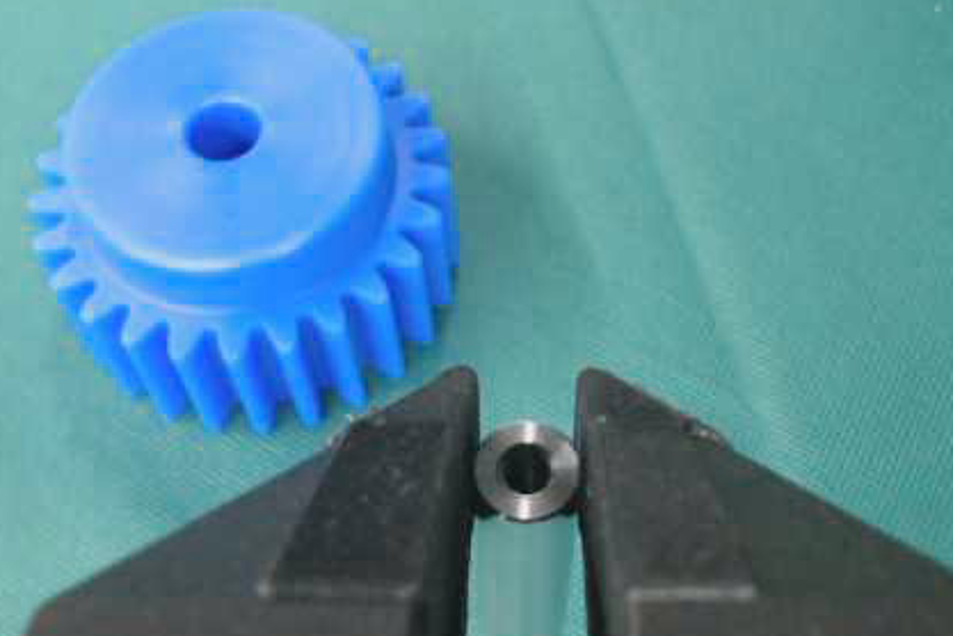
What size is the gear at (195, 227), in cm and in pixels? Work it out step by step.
True size ≈ 7.7 cm
Edges: (35, 247), (452, 195)
Apparent size = sqrt((452 - 35)^2 + (247 - 195)^2) = 420 px
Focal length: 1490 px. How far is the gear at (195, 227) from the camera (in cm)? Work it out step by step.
Distance from the camera = focal length * true size / apparent size = 1490 * 7.7 / 420 = 27.3 cm
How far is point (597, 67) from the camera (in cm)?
32.8
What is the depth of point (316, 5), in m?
0.34
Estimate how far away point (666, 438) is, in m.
0.13
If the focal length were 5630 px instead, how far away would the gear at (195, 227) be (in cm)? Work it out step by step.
Distance from the camera = focal length * true size / apparent size = 5630 * 7.7 / 420 = 103.2 cm
